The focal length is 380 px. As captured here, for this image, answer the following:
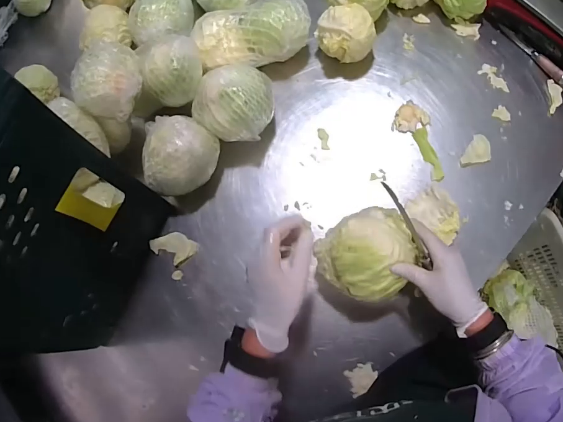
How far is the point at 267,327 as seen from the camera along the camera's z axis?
0.401m

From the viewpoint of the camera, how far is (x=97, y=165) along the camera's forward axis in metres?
0.474

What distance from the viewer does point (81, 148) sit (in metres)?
0.470

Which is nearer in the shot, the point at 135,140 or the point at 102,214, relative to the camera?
the point at 102,214

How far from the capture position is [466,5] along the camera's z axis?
0.576m

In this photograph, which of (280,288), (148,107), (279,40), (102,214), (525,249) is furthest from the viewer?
(525,249)

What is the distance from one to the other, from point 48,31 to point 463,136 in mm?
1000

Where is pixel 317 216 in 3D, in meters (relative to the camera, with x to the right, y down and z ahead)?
(0.055, 0.008, 0.593)

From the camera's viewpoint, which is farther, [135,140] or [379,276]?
[135,140]

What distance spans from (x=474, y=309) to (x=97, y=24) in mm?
773

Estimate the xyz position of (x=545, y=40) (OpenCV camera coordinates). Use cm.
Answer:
(51.2, -31.5, 55.3)

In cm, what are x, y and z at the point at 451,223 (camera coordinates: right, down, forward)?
(25.6, 2.5, 54.0)

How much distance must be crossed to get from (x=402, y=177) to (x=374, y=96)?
0.503 feet

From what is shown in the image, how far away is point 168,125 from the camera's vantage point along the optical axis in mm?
540

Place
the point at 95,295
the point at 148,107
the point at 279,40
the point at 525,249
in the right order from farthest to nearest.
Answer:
1. the point at 525,249
2. the point at 148,107
3. the point at 279,40
4. the point at 95,295

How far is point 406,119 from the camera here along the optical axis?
0.592m

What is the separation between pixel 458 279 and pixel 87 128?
1.764 ft

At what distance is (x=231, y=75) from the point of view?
20.84 inches

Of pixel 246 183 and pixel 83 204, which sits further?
pixel 246 183

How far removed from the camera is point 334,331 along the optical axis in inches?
21.68

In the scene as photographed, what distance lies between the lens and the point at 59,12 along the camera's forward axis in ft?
2.640

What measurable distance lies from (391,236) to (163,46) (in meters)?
0.426

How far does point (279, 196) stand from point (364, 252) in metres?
0.213
